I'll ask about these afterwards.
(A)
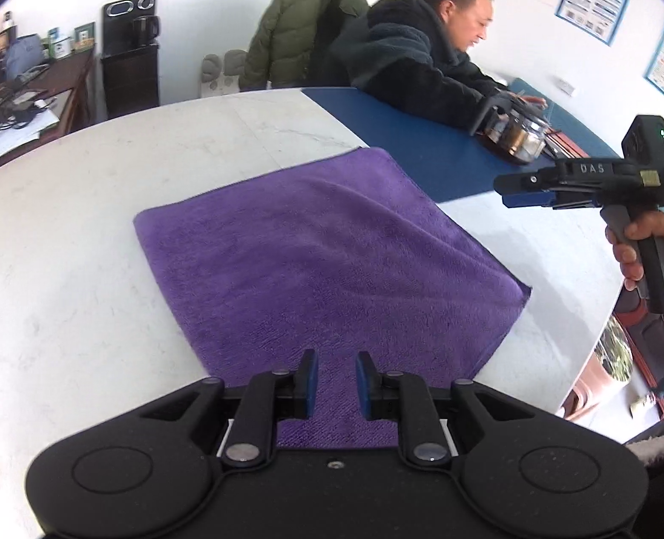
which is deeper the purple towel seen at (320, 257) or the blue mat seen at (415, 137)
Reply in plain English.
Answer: Ranking the purple towel seen at (320, 257) and the blue mat seen at (415, 137) by depth, the farther comes out as the blue mat.
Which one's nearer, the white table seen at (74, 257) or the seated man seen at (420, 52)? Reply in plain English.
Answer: Of the two, the white table seen at (74, 257) and the seated man seen at (420, 52), the one nearest the camera is the white table.
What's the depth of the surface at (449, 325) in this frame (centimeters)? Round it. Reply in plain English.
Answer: The surface at (449, 325) appears at a camera distance of 27 centimeters.
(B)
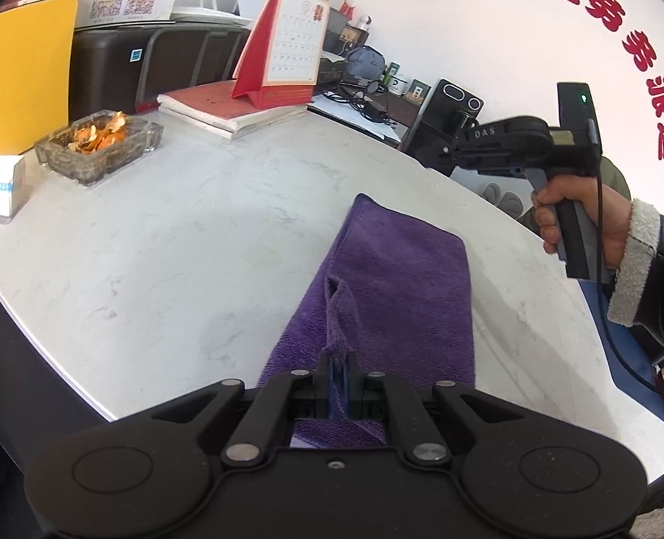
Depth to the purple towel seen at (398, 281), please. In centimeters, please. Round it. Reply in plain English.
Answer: In camera coordinates, the purple towel seen at (398, 281) has a depth of 33 centimeters.
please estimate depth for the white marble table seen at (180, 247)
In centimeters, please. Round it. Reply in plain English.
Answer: The white marble table seen at (180, 247) appears at a camera distance of 27 centimeters.
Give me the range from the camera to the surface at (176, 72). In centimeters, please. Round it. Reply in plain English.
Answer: The distance from the camera to the surface at (176, 72) is 45 centimeters.
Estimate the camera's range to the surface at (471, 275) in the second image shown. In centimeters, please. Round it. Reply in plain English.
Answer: From where the picture was taken, the surface at (471, 275) in the second image shown is about 41 centimeters away.
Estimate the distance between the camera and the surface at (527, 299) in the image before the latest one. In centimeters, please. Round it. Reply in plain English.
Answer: As far as I can tell, the surface at (527, 299) in the image before the latest one is 32 centimeters from the camera.
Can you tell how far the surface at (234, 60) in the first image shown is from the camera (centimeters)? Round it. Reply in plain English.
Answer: The depth at the surface at (234, 60) in the first image shown is 153 centimeters.
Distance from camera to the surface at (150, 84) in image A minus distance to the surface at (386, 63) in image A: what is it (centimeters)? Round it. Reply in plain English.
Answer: Behind the surface at (386, 63) in image A, at a greater camera distance, sits the surface at (150, 84) in image A, by 61 centimeters.
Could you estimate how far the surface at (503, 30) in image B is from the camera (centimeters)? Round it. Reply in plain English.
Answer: In camera coordinates, the surface at (503, 30) in image B has a depth of 135 centimeters.
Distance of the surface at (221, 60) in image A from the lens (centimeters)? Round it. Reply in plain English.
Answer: The camera is separated from the surface at (221, 60) in image A by 150 centimeters.
